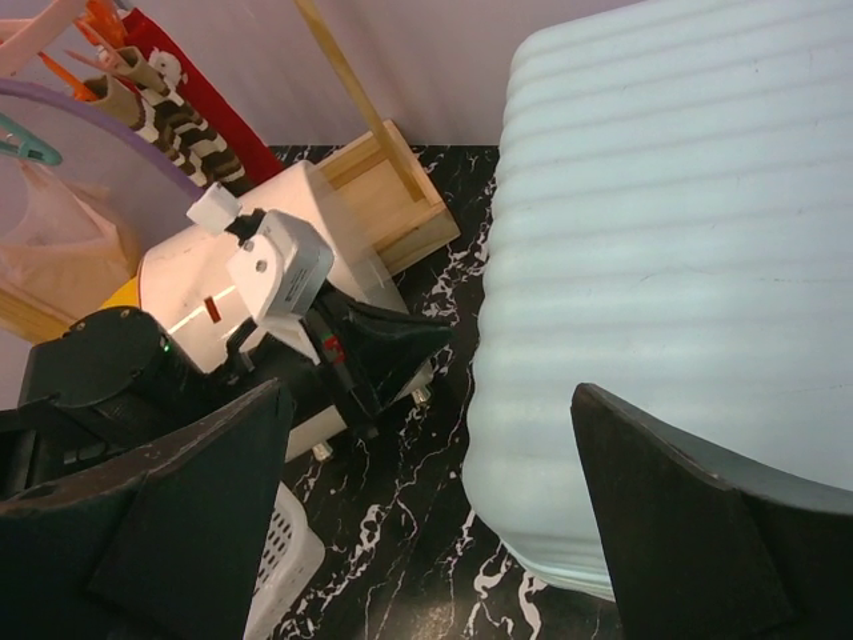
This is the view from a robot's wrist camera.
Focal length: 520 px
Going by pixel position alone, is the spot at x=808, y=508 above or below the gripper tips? below
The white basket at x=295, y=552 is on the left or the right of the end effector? left
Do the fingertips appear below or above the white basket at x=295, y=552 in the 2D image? above
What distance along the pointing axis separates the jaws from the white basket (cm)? about 5.3 cm
